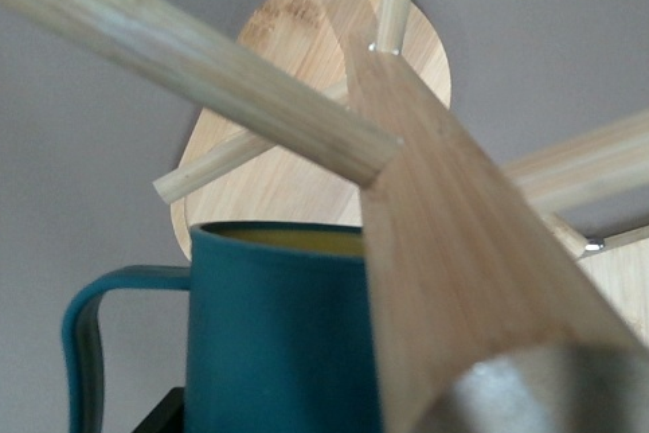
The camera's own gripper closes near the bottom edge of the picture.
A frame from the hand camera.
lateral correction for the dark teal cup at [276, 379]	left: 1 cm
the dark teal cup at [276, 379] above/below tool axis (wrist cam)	up: 4 cm
